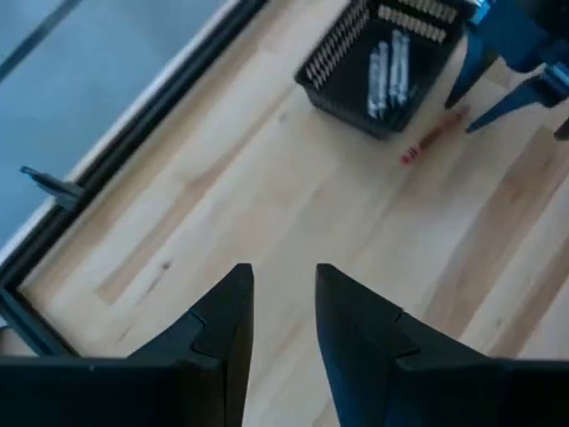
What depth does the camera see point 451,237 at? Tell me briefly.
Roughly 36.8 cm from the viewpoint.

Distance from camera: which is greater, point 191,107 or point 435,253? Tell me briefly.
My answer is point 191,107.

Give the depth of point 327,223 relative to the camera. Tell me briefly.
Roughly 37.7 cm from the viewpoint.

